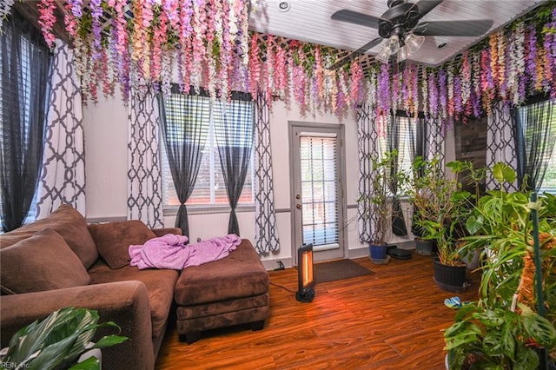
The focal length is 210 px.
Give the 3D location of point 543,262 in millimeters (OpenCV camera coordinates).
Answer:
(1126, 330, 872)

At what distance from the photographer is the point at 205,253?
2.11 meters

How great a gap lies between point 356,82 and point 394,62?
0.83 metres

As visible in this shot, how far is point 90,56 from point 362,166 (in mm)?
3849

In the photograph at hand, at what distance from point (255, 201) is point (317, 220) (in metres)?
1.10

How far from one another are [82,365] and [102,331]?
1.75 feet

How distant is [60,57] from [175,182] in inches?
64.7

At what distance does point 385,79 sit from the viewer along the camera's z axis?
3.18m

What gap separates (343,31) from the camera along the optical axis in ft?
7.71

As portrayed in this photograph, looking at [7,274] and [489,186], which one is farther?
[489,186]

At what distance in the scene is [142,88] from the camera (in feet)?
8.36

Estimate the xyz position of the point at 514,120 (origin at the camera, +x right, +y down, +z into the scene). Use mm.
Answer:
(3831, -1047, 3324)

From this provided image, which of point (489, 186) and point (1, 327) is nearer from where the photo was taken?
point (1, 327)

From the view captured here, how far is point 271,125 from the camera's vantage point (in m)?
3.11

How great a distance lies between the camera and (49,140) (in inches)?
80.1

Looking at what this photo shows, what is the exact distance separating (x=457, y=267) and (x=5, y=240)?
3.80 metres

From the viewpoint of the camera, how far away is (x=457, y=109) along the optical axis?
12.0 ft

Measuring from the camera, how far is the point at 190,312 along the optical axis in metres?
1.58

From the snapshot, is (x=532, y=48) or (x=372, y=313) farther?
(x=532, y=48)

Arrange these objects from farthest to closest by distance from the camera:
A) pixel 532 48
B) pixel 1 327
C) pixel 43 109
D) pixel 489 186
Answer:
1. pixel 489 186
2. pixel 532 48
3. pixel 43 109
4. pixel 1 327

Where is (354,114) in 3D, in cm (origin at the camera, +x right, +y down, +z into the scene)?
(128, -119, 346)

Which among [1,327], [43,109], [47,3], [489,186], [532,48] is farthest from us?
[489,186]

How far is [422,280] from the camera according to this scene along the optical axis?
2.59 meters
